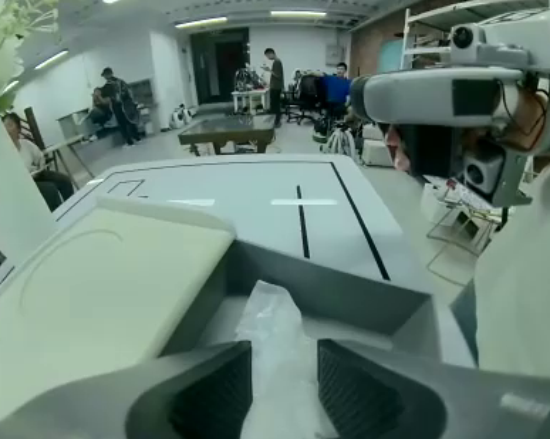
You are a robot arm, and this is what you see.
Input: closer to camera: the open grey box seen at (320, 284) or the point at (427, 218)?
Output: the open grey box seen at (320, 284)
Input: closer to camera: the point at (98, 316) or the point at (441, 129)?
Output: the point at (98, 316)
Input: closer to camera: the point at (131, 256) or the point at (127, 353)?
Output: the point at (127, 353)
